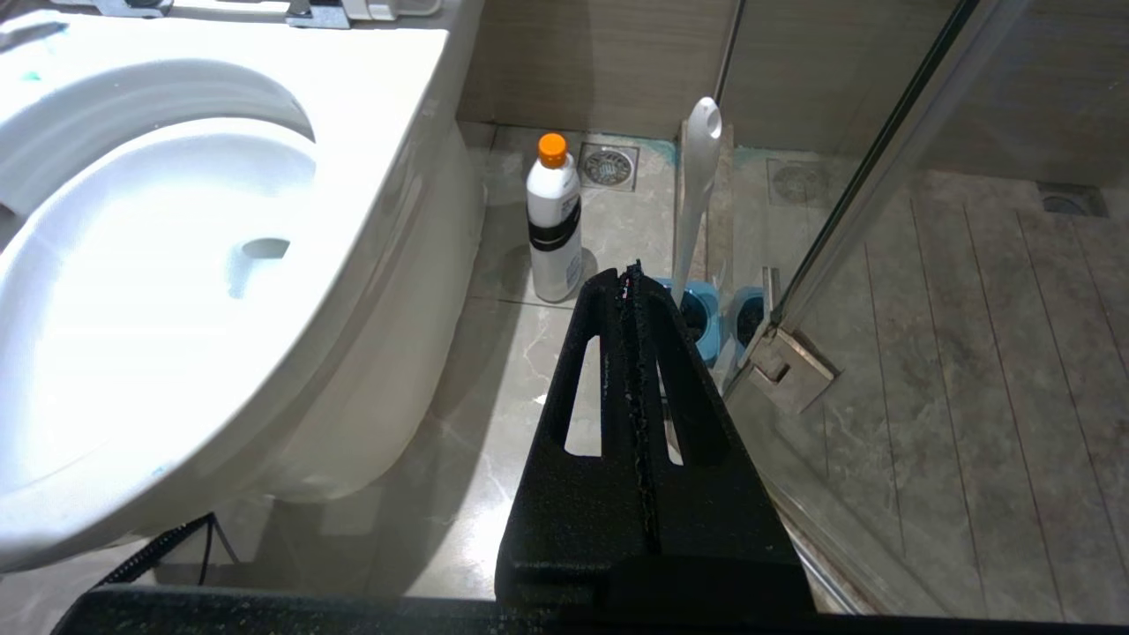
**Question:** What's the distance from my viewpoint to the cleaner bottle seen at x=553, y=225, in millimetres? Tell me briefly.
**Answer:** The distance between the lens and the cleaner bottle seen at x=553, y=225 is 686 millimetres.

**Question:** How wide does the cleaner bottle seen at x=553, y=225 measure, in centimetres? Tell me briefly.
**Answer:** The width of the cleaner bottle seen at x=553, y=225 is 6.9 centimetres.

